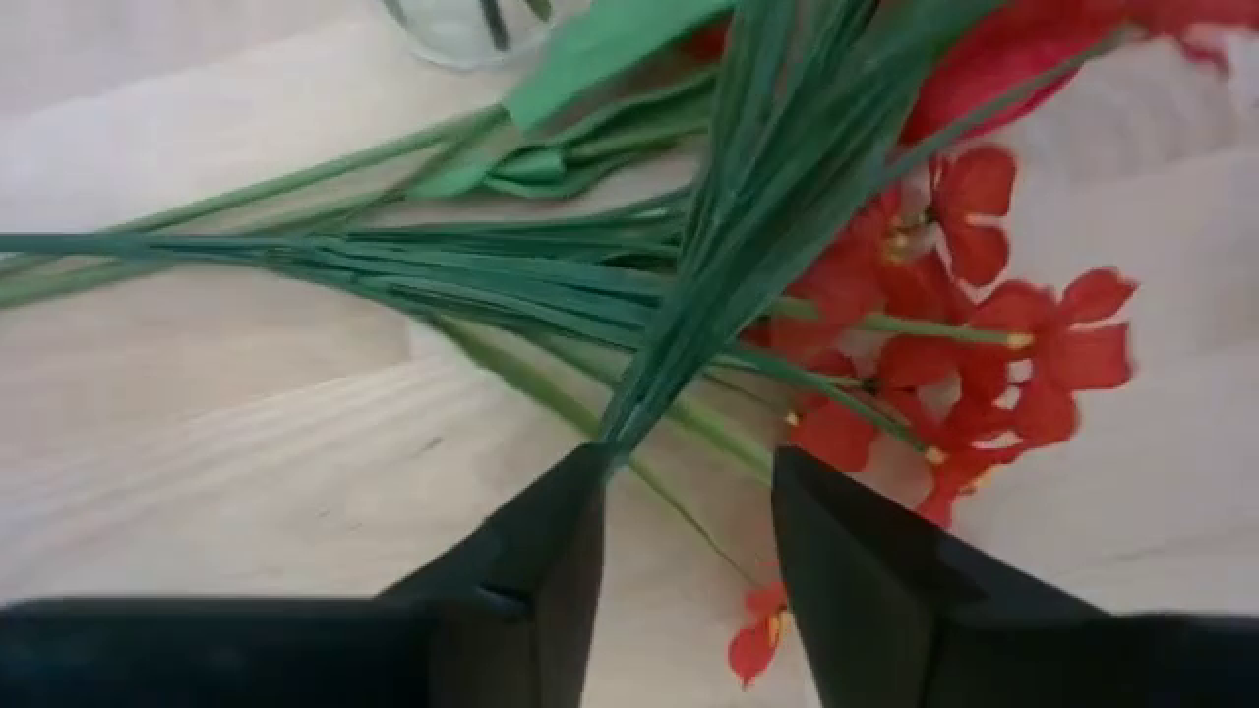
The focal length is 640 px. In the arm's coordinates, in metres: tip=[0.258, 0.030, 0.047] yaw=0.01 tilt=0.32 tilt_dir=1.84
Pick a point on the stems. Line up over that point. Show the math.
Stems: pixel (492, 266)
Spot straight below the gripper: (689, 418)
Offset right in the picture ≈ -0.052 m
Offset up in the picture ≈ 0.041 m
Picture right, in the arm's axes = (cos(yaw), sin(yaw)) = (cos(0.01), sin(0.01)) = (1.000, 0.010)
Picture up, in the arm's axes = (-sin(yaw), cos(yaw)) = (-0.010, 1.000)
Move = offset right · picture right + offset up · picture up = -0.052 · (1.000, 0.010) + 0.041 · (-0.010, 1.000) = (-0.052, 0.040) m
Target = tip + move = (0.258, 0.030) + (-0.052, 0.040) = (0.206, 0.070) m
Distance to move = √((-0.052)² + 0.040²) = 0.066 m
Lined up before moving (within 0.02 m)? 0.066 ≥ 0.02, so no
